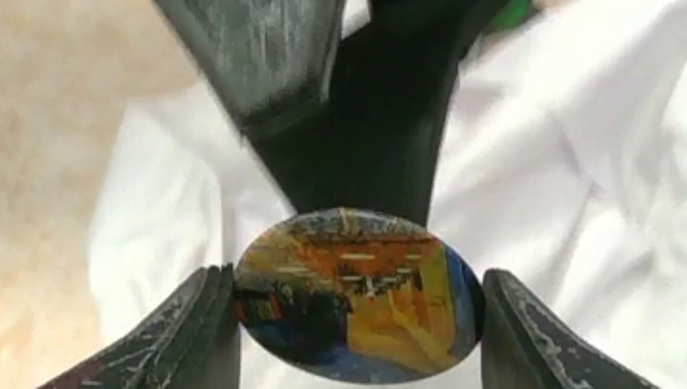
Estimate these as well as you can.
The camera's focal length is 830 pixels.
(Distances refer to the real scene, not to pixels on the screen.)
[request] Tell me the distance between point x=119, y=367 and point x=630, y=40. Roughly is fine. Spell it out.
[reply] forty-three centimetres
[request] Which of these is closer to the viewer: point x=451, y=174 or point x=119, y=367?
[reply] point x=119, y=367
[request] From where the camera stands, is point x=556, y=189 or point x=329, y=23 closer?
[reply] point x=329, y=23
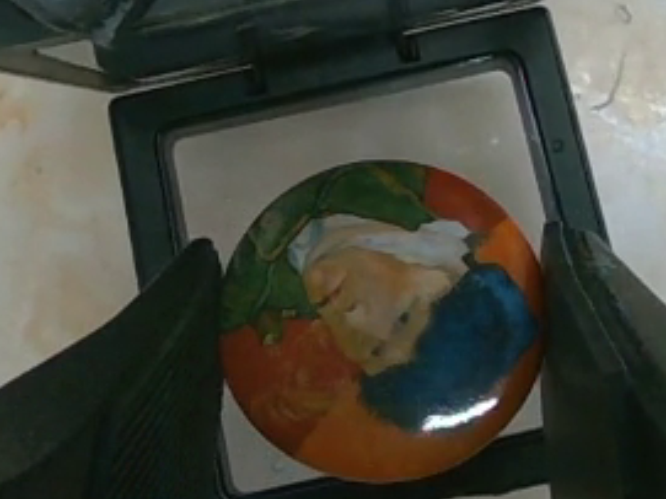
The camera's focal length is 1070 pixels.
[request] Tell me the distance between point x=620, y=281 and point x=318, y=414. Roughly is fine. Spell it out.
[reply] four centimetres
[request] Which of these is closer to the viewer: point x=74, y=333 or point x=217, y=205?
[reply] point x=217, y=205
[request] From where the camera stands, is point x=541, y=345 or point x=593, y=57 closer?
[reply] point x=541, y=345
